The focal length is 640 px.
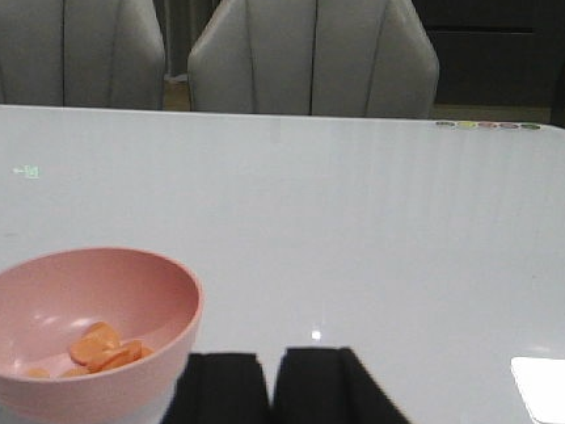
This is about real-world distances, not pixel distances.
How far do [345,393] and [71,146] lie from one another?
0.729m

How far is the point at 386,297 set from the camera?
1.610 ft

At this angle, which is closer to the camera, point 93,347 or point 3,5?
point 93,347

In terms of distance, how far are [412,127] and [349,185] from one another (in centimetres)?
23.7

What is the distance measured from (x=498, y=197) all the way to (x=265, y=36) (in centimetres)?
74.8

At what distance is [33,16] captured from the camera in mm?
1335

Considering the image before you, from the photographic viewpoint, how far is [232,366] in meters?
0.106

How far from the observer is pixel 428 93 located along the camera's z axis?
120.4 cm

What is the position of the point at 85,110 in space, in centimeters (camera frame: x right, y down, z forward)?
(-27.8, -14.2, 90.5)

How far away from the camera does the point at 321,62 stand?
1313 millimetres

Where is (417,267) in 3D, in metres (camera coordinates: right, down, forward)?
(0.111, 0.045, 0.535)

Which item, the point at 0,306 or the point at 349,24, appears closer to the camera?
the point at 0,306

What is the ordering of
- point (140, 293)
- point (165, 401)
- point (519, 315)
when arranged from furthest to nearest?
point (519, 315)
point (140, 293)
point (165, 401)

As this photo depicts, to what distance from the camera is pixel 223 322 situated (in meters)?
0.450

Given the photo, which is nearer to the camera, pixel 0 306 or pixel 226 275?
pixel 0 306

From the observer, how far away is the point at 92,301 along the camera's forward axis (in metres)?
0.418

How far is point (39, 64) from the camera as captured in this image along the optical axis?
1.355 m

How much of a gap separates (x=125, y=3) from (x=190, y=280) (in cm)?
105.0

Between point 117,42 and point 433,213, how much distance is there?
89.1 centimetres

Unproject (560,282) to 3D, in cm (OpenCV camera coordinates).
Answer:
(21.9, 5.6, 52.3)

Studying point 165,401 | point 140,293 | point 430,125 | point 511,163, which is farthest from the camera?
point 430,125

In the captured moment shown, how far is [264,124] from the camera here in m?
0.875

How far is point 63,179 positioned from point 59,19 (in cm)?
80.8
